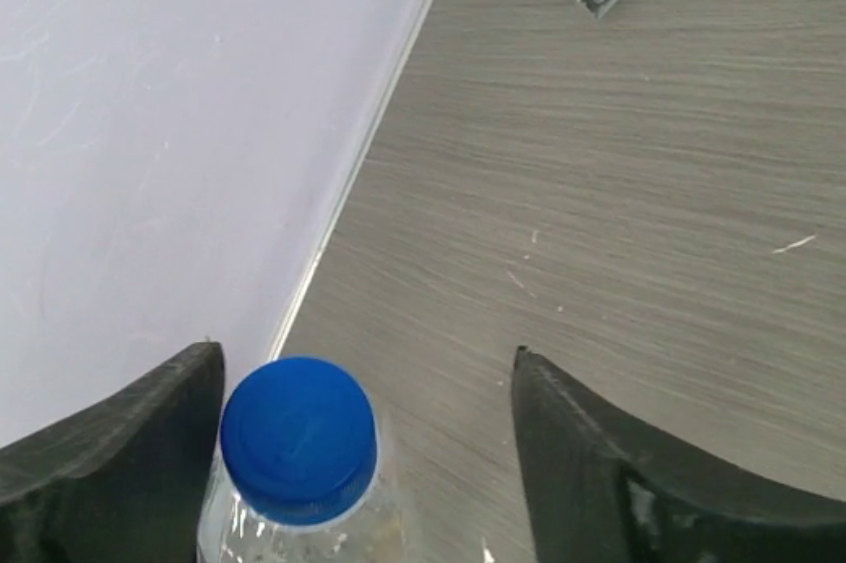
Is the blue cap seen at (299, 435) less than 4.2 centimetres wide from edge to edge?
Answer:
Yes.
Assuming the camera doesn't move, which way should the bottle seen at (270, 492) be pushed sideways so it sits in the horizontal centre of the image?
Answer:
Right.
